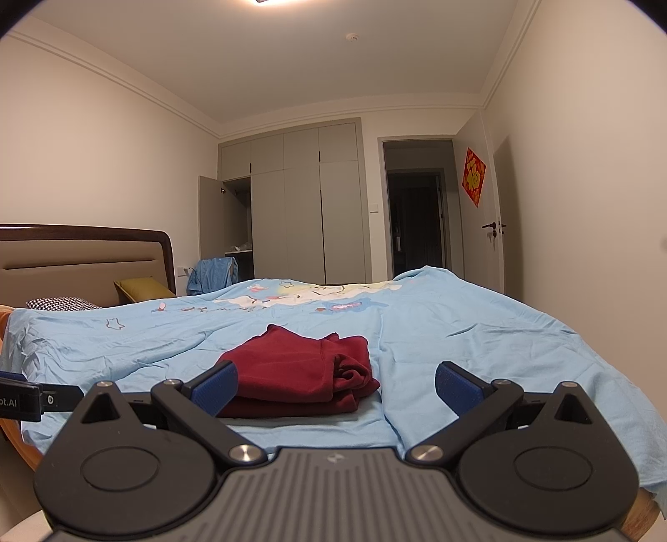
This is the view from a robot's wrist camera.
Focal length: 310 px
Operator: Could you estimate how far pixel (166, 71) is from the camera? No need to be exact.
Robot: about 2.0 metres
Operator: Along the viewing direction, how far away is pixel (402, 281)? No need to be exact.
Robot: about 1.7 metres
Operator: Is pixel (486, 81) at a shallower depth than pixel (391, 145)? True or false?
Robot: true
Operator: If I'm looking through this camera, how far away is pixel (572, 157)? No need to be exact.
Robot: about 1.4 metres
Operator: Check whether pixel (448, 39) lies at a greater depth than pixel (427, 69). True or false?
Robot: false
